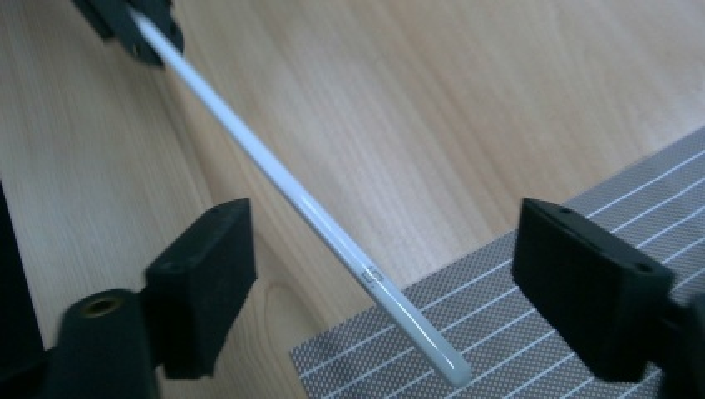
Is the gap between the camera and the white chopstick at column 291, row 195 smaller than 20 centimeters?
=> Yes.
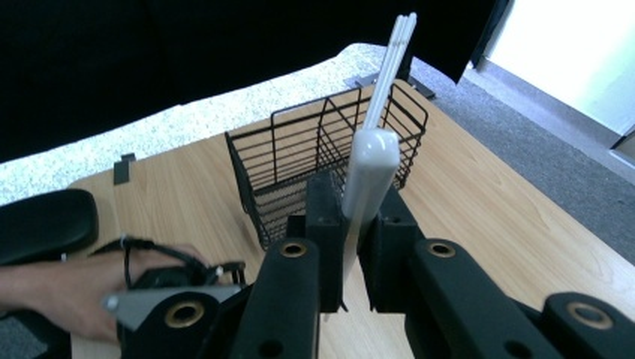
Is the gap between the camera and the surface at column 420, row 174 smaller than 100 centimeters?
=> Yes.
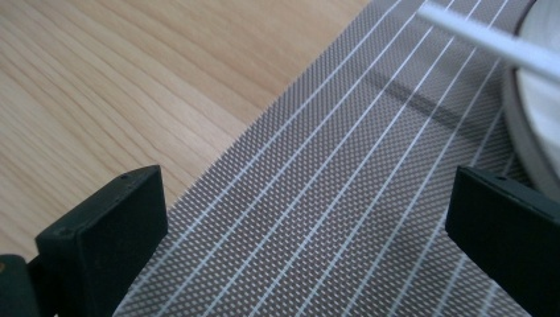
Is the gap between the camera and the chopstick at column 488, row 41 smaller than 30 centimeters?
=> Yes.
